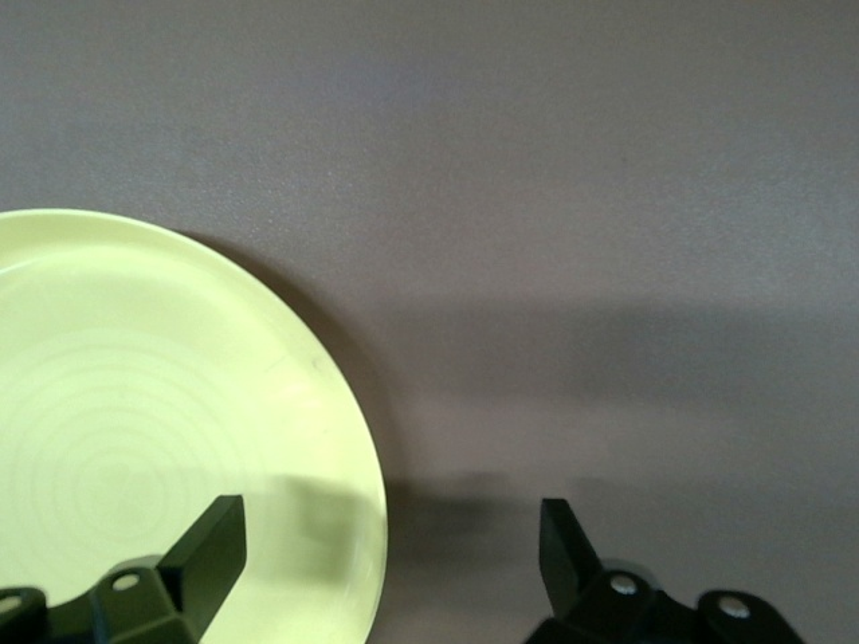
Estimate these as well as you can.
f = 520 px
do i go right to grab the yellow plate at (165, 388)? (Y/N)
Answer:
N
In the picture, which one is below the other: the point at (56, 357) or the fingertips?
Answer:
the fingertips
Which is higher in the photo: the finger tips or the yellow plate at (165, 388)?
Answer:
the yellow plate at (165, 388)
